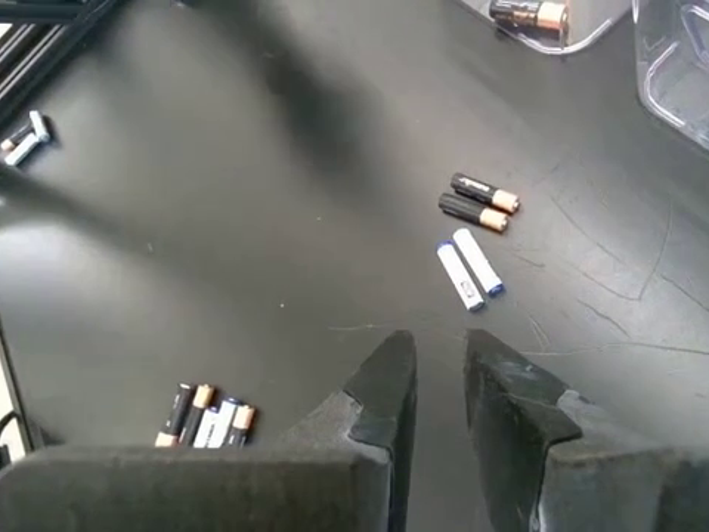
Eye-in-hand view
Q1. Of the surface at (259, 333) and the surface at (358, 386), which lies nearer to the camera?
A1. the surface at (358, 386)

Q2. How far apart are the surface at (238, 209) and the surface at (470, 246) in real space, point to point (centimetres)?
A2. 18.5 centimeters

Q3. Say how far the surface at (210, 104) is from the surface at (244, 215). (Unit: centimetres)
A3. 12.1 centimeters

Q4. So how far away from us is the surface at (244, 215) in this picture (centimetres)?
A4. 36.6 centimeters

